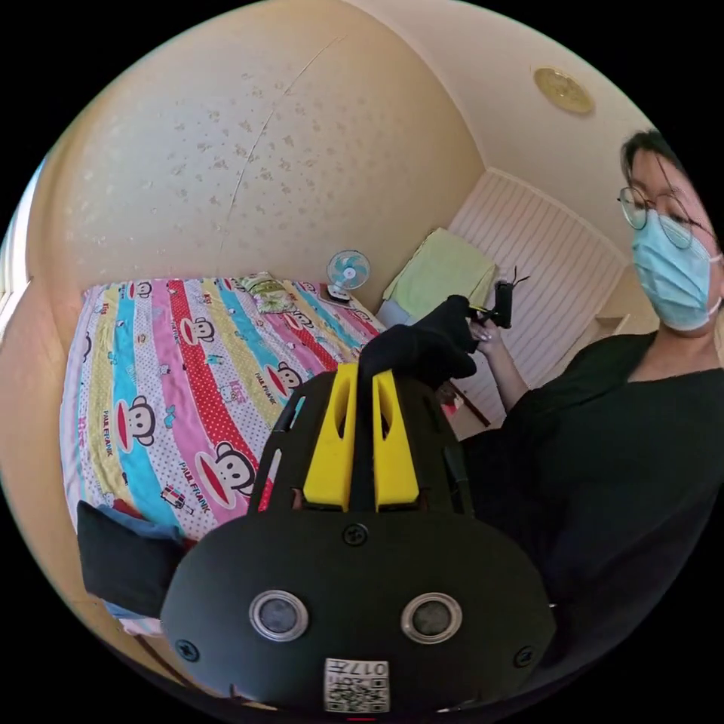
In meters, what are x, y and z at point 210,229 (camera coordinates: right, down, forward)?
(-0.922, -0.840, 0.905)

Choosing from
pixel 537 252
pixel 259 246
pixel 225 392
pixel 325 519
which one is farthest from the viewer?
pixel 537 252

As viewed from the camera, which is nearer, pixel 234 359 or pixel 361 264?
pixel 234 359

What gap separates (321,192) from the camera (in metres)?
1.180

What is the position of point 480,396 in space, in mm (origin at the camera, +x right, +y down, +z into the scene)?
(1570, 353, 2620)

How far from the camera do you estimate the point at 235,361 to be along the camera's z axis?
32.58 inches

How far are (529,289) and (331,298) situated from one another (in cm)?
213.7

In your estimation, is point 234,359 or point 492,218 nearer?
point 234,359

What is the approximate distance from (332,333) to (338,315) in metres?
0.275

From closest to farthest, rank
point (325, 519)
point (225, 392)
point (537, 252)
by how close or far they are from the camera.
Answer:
point (325, 519), point (225, 392), point (537, 252)

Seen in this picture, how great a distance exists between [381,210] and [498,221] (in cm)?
151.3

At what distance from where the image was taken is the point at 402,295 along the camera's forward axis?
7.926 feet

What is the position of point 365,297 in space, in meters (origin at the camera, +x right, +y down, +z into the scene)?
(0.008, -0.843, 2.391)

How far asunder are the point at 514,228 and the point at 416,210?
1204mm

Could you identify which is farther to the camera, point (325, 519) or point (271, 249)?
point (271, 249)

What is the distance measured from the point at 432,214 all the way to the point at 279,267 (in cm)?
182.6

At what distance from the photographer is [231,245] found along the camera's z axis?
1.078 m

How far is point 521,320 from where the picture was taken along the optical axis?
6.525 feet

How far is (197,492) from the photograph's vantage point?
17.19 inches

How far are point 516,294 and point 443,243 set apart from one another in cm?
101.6

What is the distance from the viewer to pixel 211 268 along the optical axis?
3.572 ft

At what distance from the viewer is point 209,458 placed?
52.7 centimetres

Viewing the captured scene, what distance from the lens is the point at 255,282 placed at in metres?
1.251
